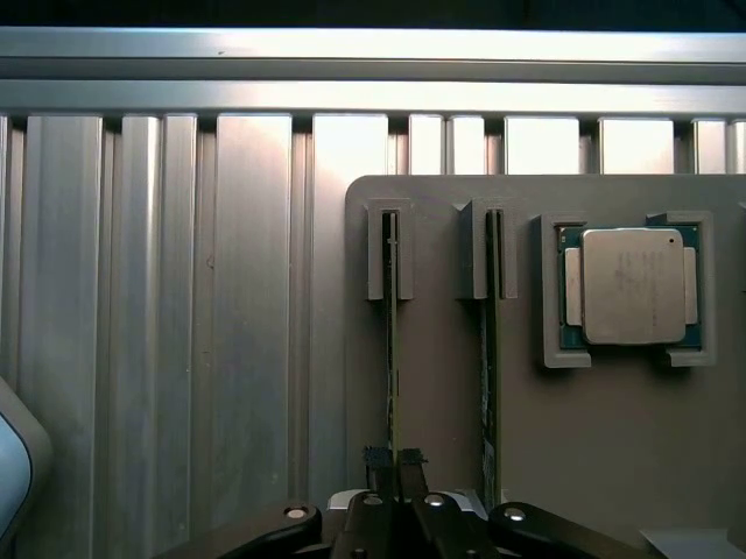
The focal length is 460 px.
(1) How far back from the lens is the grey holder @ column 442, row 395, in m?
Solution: 0.177 m
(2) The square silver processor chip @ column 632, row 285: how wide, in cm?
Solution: 3.8 cm
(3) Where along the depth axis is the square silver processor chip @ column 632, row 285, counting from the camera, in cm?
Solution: 16.5 cm
